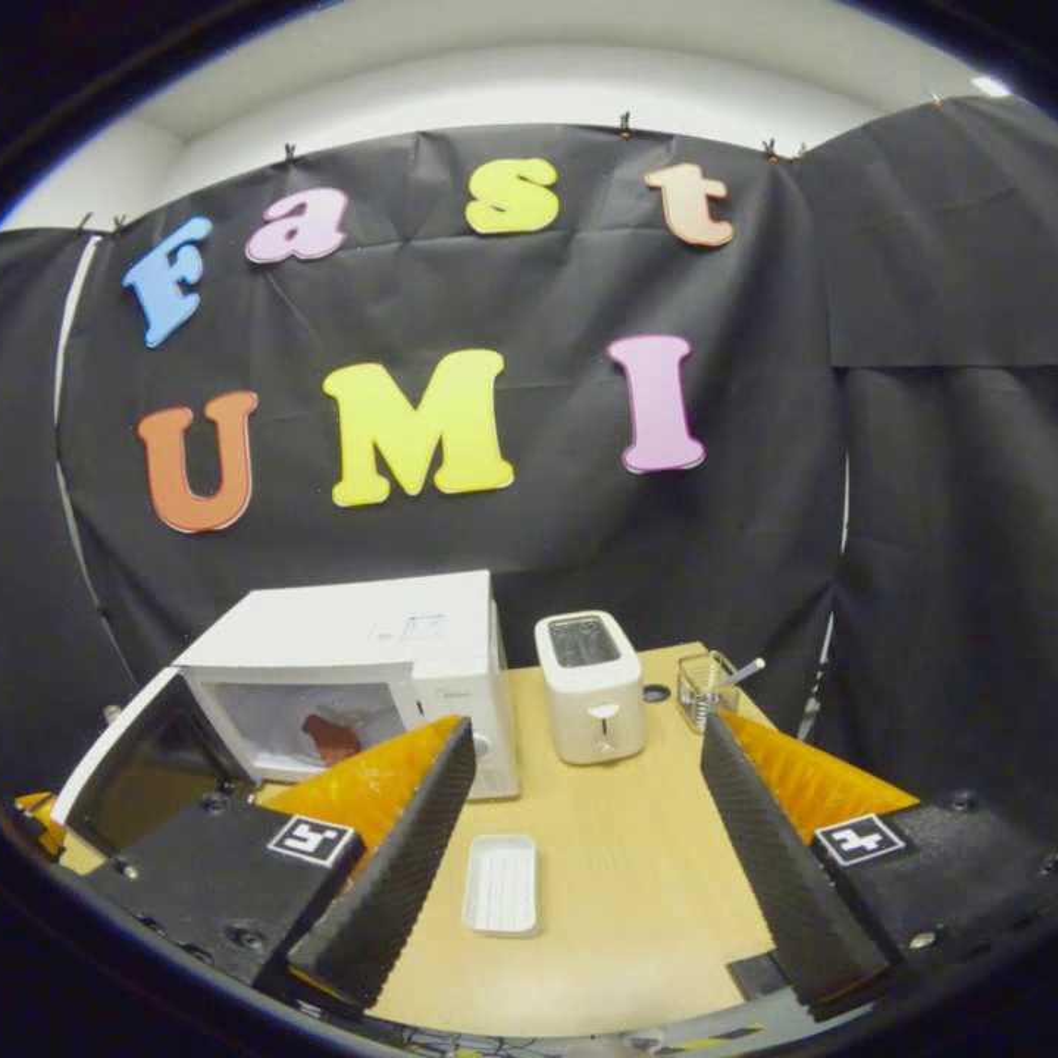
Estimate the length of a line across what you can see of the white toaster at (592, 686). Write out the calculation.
Real span ≈ 12.1 cm
Edge pixels: (546, 695), (642, 678)
Apparent span = √((642 − 546)² + (695 − 678)²) = 97 px
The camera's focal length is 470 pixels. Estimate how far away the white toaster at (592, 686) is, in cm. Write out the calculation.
Depth = focal length × real span ÷ apparent span = 470 × 12.1 ÷ 97 = 58.6 cm
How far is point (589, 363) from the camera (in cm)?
86.9
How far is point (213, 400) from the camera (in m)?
0.69
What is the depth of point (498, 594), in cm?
93.2
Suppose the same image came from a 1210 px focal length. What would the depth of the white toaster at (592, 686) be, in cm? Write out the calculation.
Depth = focal length × real span ÷ apparent span = 1210 × 12.1 ÷ 97 = 150.9 cm
